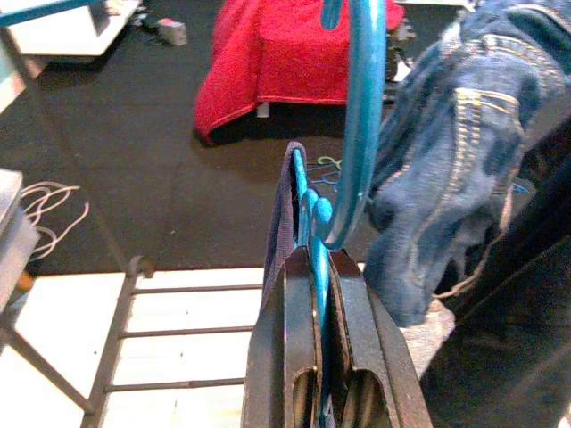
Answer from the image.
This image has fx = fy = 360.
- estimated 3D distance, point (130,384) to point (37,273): 0.48 meters.
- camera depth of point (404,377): 0.07 meters.
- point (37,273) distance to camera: 0.99 meters.
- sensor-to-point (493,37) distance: 0.22 meters.
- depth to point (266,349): 0.07 meters.
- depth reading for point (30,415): 0.77 meters.
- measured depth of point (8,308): 0.91 meters.
